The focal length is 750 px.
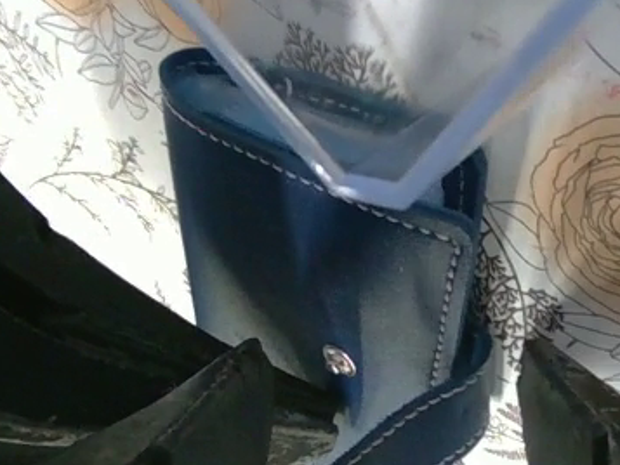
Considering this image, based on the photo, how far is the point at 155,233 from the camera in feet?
0.73

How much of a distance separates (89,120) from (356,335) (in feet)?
0.35

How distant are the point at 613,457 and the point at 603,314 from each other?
0.168 ft

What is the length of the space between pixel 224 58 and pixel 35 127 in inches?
4.05

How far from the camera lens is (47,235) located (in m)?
0.13

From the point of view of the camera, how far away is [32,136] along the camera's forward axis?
0.24 m

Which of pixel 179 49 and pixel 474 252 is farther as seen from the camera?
pixel 179 49

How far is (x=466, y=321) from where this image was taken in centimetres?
14.8

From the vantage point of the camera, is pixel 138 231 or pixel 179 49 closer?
pixel 179 49

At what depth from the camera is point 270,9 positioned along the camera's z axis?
149 millimetres

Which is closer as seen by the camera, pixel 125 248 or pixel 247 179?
pixel 247 179

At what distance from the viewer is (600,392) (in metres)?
0.11

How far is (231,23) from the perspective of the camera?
0.16m

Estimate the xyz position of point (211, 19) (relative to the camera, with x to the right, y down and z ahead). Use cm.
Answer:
(-2.0, -4.4, 16.2)

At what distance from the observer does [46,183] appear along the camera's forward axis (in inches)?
10.01

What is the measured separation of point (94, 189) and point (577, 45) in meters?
0.16

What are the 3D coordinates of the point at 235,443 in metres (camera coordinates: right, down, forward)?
(-0.012, 0.034, 0.121)
